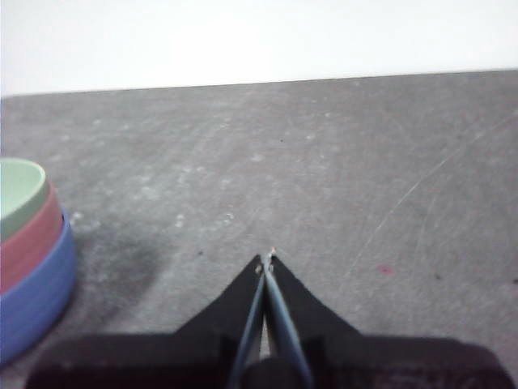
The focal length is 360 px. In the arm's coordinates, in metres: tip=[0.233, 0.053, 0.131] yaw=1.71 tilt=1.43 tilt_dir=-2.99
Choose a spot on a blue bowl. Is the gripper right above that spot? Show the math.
Blue bowl: at (31, 305)
Where the gripper would land: below the picture
Gap right in the picture ≈ -0.156 m
Gap up in the picture ≈ 0.072 m
Picture right, in the arm's axes = (cos(yaw), sin(yaw)) = (cos(1.71), sin(1.71)) = (-0.139, 0.990)
Picture up, in the arm's axes = (-sin(yaw), cos(yaw)) = (-0.990, -0.139)
Move = gap right · picture right + gap up · picture up = -0.156 · (-0.139, 0.990) + 0.072 · (-0.990, -0.139) = (-0.050, -0.164) m
Goal = tip + move = (0.233, 0.053) + (-0.050, -0.164) = (0.183, -0.111) m
Length of the move = √((-0.050)² + (-0.164)²) = 0.171 m
Lined up (within 0.02 m)? 0.171 ≥ 0.02, so no
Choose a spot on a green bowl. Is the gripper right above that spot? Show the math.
Green bowl: at (27, 202)
Where the gripper would land: below the picture
Gap right in the picture ≈ -0.149 m
Gap up in the picture ≈ 0.100 m
Picture right, in the arm's axes = (cos(yaw), sin(yaw)) = (cos(1.71), sin(1.71)) = (-0.139, 0.990)
Picture up, in the arm's axes = (-sin(yaw), cos(yaw)) = (-0.990, -0.139)
Move = gap right · picture right + gap up · picture up = -0.149 · (-0.139, 0.990) + 0.100 · (-0.990, -0.139) = (-0.078, -0.161) m
Goal = tip + move = (0.233, 0.053) + (-0.078, -0.161) = (0.155, -0.108) m
Length of the move = √((-0.078)² + (-0.161)²) = 0.179 m
Lined up (within 0.02 m)? 0.179 ≥ 0.02, so no
